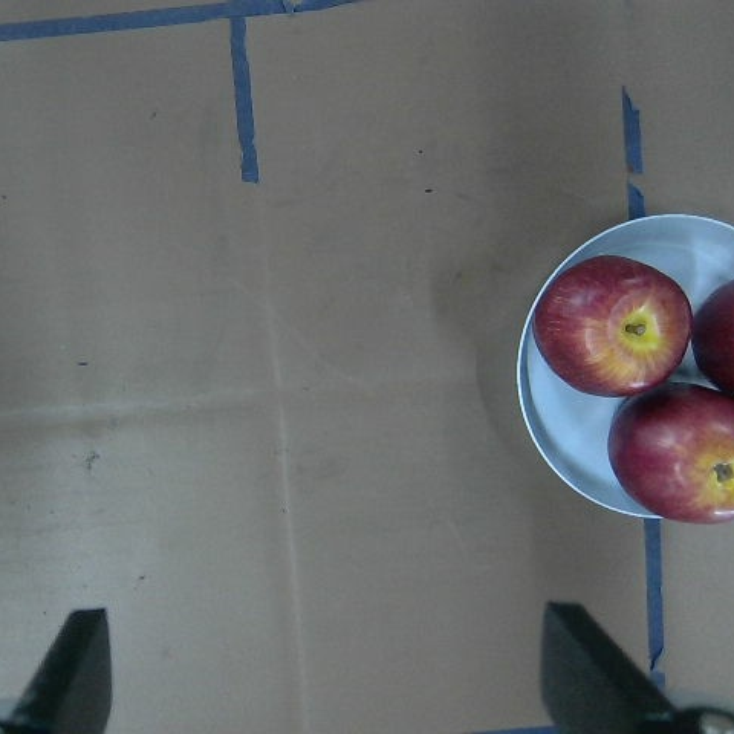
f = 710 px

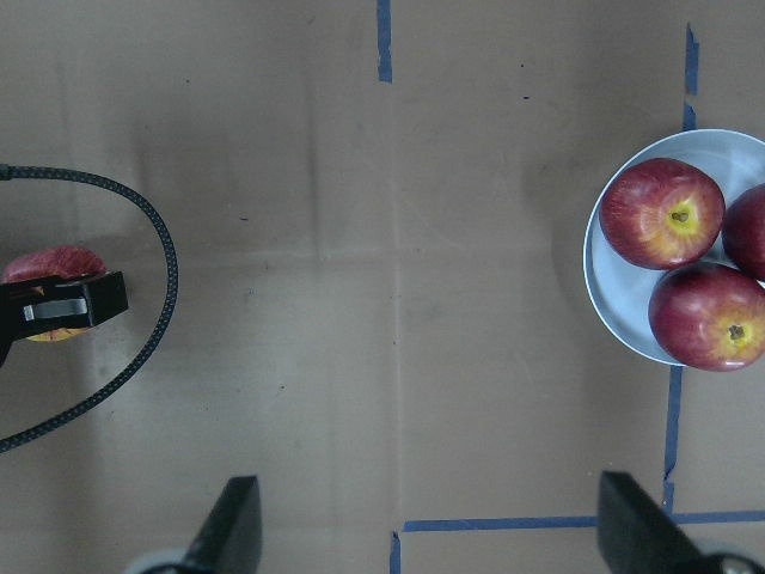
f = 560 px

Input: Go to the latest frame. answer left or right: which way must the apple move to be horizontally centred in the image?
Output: left
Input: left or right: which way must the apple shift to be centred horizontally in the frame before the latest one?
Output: left
